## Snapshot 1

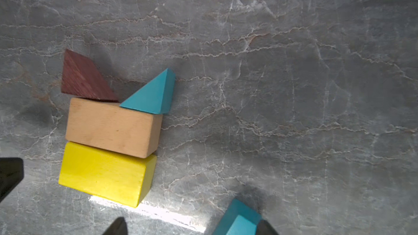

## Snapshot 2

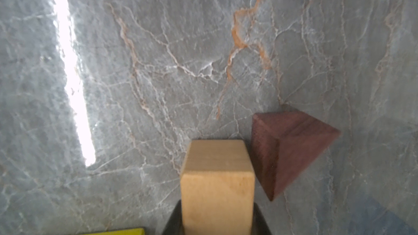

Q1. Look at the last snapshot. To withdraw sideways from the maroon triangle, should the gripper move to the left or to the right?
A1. left

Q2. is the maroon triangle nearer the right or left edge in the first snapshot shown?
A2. left

